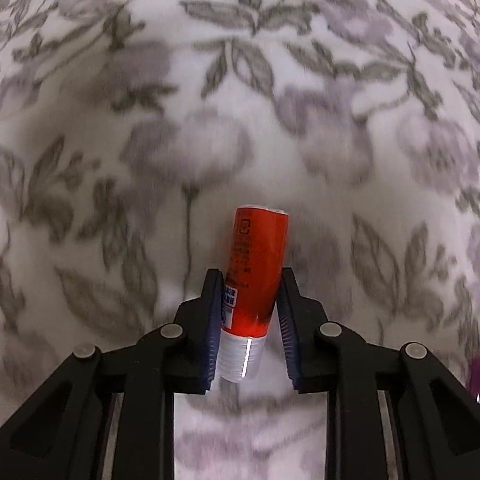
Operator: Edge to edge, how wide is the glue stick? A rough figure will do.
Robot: about 2 cm
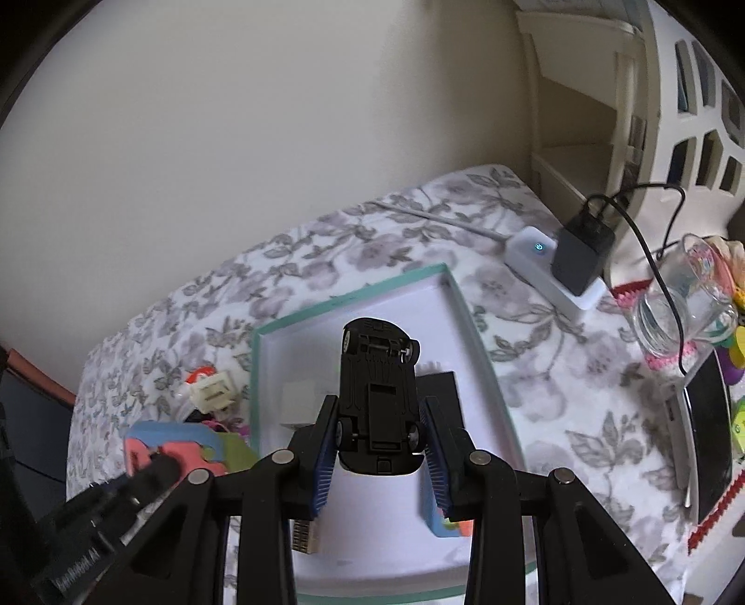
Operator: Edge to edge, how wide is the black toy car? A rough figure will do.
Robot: about 3 cm
